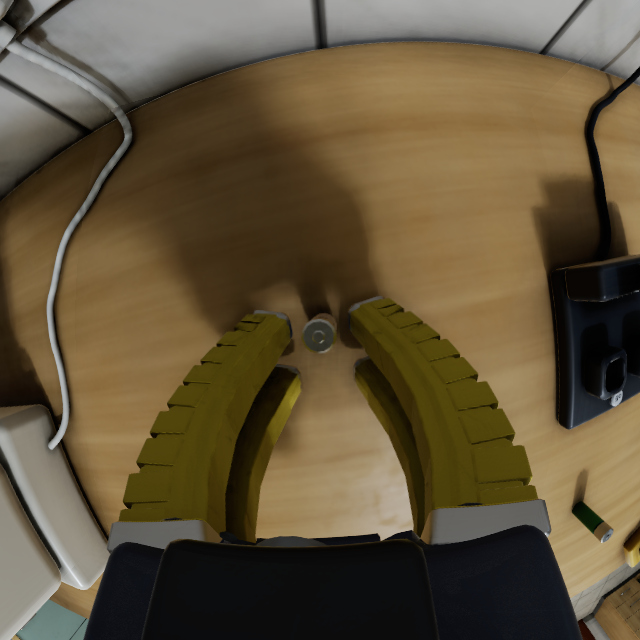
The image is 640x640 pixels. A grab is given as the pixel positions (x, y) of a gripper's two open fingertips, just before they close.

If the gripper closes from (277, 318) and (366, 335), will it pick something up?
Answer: Yes

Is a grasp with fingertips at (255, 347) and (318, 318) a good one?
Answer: No

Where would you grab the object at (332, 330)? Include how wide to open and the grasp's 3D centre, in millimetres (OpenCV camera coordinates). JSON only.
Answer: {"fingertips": [[288, 314], [354, 345]], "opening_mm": 36, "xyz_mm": [1, 5, 153]}

